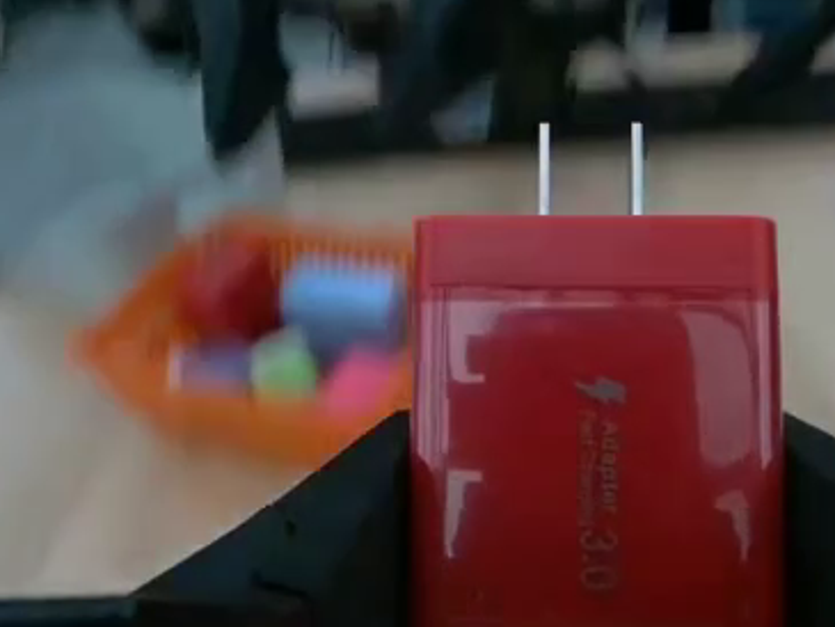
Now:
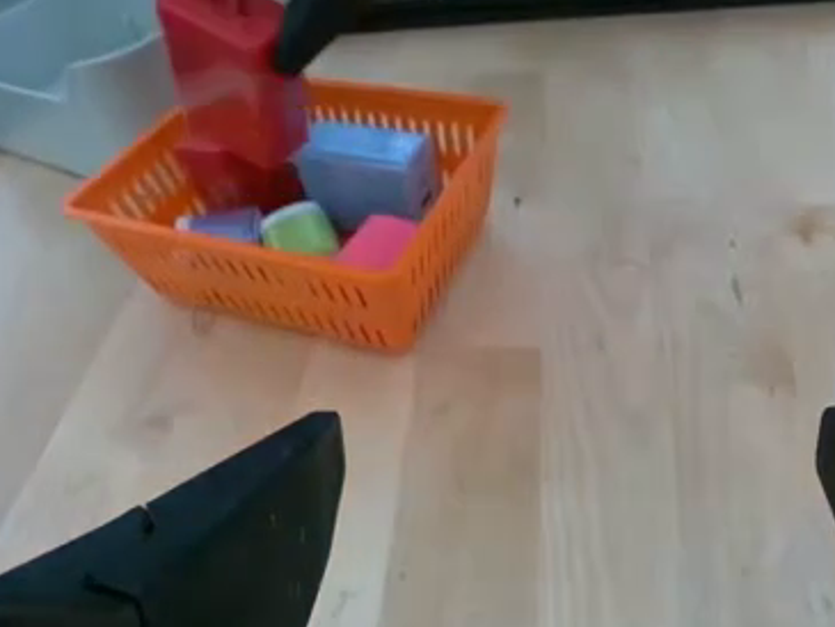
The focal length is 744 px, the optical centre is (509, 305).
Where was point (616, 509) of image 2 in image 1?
out of view
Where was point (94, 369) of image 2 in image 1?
[87, 504]
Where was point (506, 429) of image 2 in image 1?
hidden
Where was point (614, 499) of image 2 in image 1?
out of view
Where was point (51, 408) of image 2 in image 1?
[44, 545]
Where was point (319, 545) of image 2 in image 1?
on the gripper
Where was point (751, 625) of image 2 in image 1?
out of view
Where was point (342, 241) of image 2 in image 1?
[325, 375]
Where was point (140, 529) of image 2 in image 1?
on the gripper
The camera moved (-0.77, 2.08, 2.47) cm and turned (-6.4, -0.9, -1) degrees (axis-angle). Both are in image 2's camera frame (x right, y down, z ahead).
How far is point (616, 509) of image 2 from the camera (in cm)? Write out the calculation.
Same point in image 1: out of view, so can't triangulate
Estimated depth ≈ 23.9 cm
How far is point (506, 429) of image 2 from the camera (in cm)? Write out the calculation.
Same point in image 1: hidden, so can't triangulate
Estimated depth ≈ 26.5 cm
